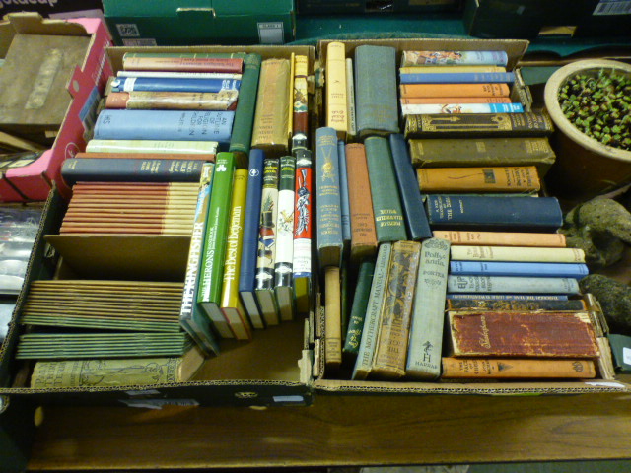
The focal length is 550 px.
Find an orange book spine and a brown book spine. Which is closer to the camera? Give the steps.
Orange book spine: pixel (454, 90), depth ~ 86.8 cm
Brown book spine: pixel (516, 368), depth ~ 67.4 cm
Compare the depths: 67.4 < 86.8
Answer: brown book spine
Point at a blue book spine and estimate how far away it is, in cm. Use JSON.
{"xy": [252, 238], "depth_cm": 72.5}
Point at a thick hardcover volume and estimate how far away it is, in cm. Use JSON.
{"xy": [193, 271], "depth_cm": 69.1}
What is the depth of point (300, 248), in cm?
71.7
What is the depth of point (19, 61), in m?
0.92
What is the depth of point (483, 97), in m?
0.87
